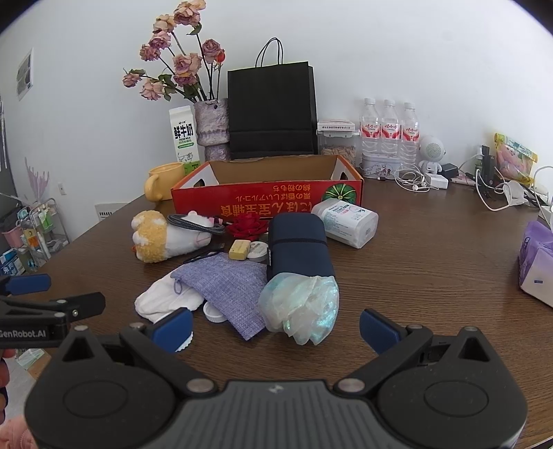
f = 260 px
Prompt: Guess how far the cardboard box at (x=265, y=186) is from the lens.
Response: 40 cm.

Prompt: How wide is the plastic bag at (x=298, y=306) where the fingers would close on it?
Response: 7 cm.

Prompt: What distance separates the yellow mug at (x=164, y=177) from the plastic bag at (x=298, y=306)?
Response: 52 cm.

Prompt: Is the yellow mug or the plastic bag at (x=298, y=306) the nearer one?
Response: The plastic bag.

